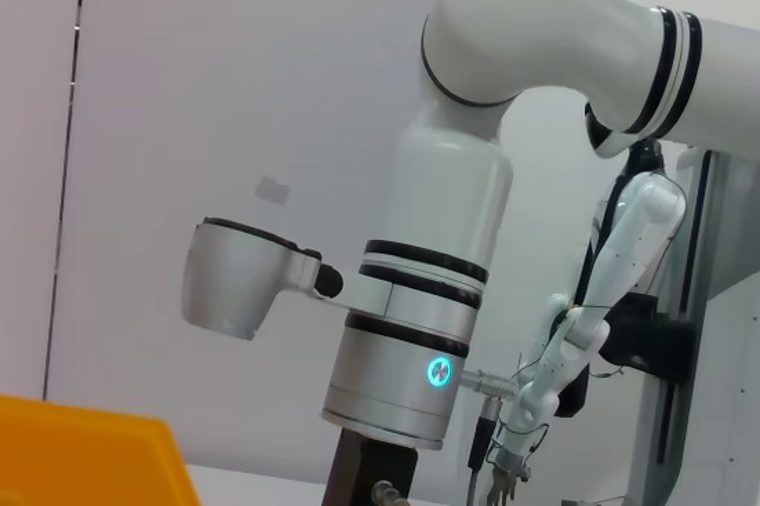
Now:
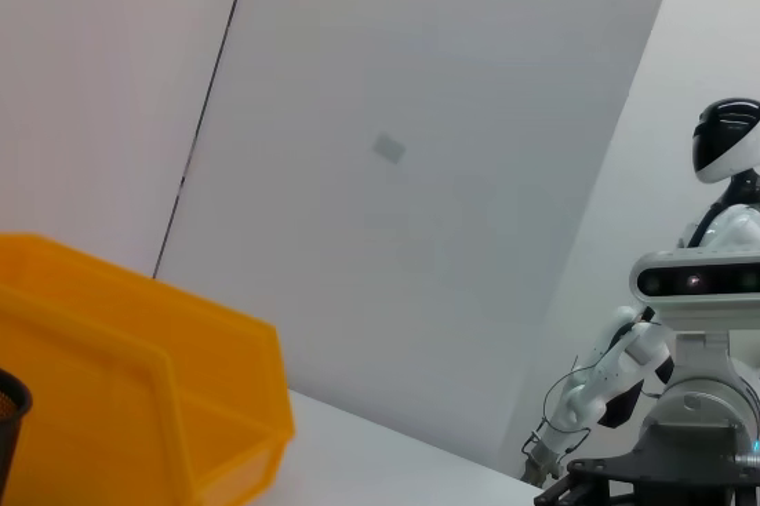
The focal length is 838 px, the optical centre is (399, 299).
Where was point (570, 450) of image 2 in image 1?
[533, 448]
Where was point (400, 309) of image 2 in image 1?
[319, 357]
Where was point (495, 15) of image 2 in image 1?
[352, 33]
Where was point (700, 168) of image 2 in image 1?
[597, 145]
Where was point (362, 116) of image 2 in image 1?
[235, 163]
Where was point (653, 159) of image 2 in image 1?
[551, 144]
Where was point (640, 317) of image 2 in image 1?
[572, 303]
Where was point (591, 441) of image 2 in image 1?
[551, 436]
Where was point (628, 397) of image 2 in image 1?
[577, 384]
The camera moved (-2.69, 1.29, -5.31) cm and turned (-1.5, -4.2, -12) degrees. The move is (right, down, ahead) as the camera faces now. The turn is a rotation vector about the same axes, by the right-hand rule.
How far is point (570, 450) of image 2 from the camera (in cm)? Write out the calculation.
Same point in image 1: (533, 448)
Lens distortion: small
With the camera's turn undone = (533, 448) rotated by (1.5, 4.2, 12) degrees = (563, 459)
Parallax in y = 459 - 450 = 9 px, too small to triangulate
Depth by eye ~ 201.7 cm
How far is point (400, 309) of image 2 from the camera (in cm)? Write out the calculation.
Same point in image 1: (319, 357)
Lens distortion: small
With the camera's turn undone = (319, 357) rotated by (1.5, 4.2, 12) degrees = (372, 324)
Parallax in x = 372 - 400 = -28 px
Pixels from centre = 372 - 399 = -27 px
Depth = (focal length * move right - pixels from centre * move ahead) / parallax = (838 * (-2.69) - (-27) * (-5.31)) / (-28) = (-2254.22 - 143.37) / (-28) = -2397.59 / (-28) = 85.6 cm
